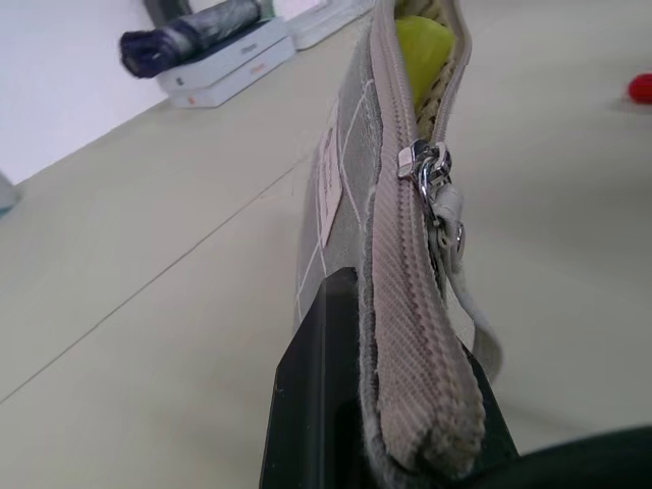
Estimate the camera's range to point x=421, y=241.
about 6.7 centimetres
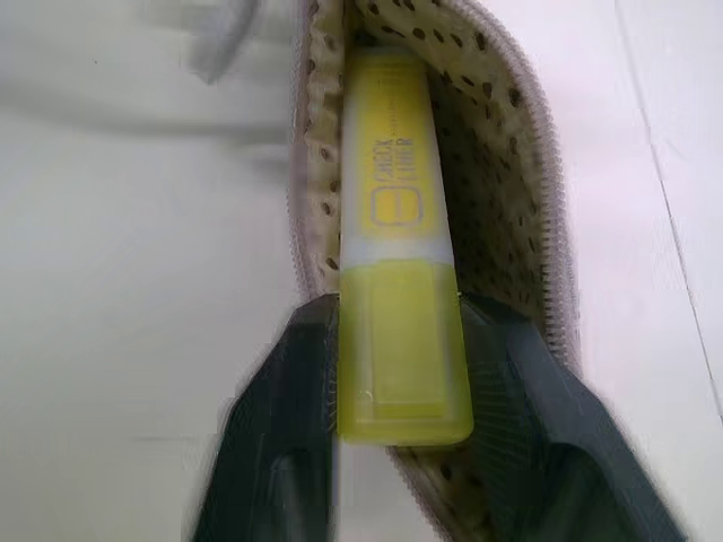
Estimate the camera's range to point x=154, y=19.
about 16.7 centimetres
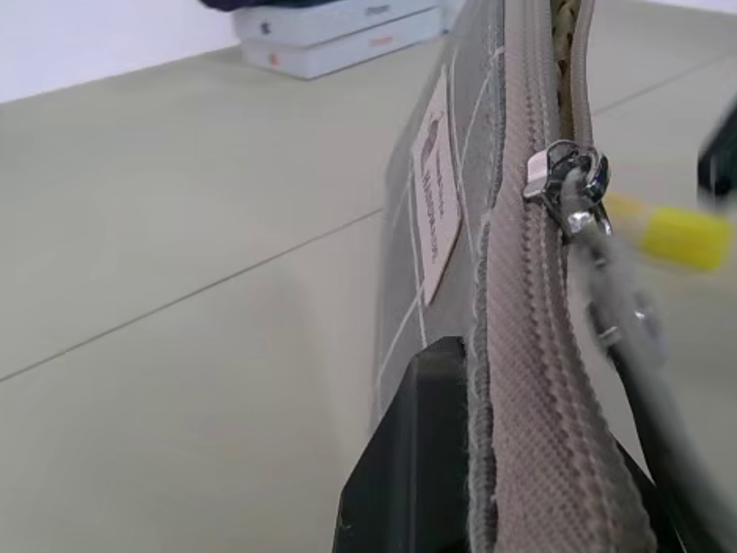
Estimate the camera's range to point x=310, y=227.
about 32.9 centimetres
